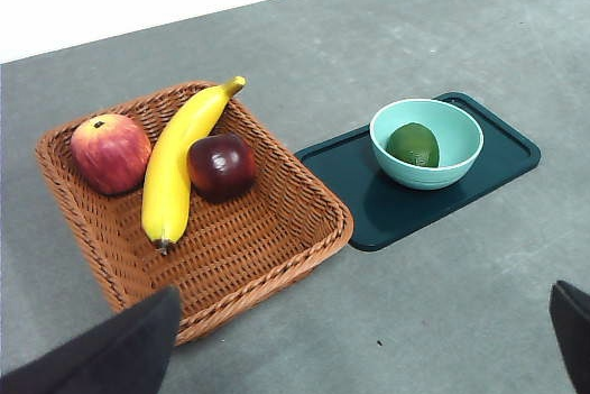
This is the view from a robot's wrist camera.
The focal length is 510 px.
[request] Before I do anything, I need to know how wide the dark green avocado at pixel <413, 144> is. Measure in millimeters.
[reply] roughly 54 millimeters
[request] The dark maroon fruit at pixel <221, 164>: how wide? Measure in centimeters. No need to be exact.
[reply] Just about 6 centimeters.
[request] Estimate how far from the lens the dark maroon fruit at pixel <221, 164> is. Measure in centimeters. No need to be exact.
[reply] Estimated at 48 centimeters.
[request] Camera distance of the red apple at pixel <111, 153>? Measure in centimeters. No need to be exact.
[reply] The red apple at pixel <111, 153> sits about 48 centimeters away.
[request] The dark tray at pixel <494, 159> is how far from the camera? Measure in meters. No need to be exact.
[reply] The depth is 0.59 meters.
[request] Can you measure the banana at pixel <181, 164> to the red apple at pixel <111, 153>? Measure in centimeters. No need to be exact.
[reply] It's about 6 centimeters.
